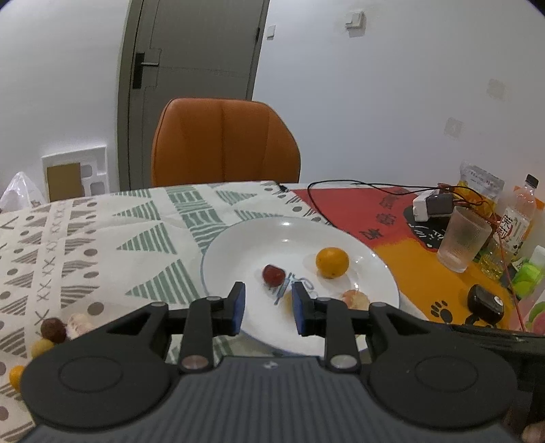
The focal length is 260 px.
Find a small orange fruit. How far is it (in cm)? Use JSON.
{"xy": [332, 260], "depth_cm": 27.7}
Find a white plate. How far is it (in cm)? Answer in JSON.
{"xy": [288, 243], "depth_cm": 32.1}
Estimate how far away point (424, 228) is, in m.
0.498
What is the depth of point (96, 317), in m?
0.187
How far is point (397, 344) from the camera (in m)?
0.063
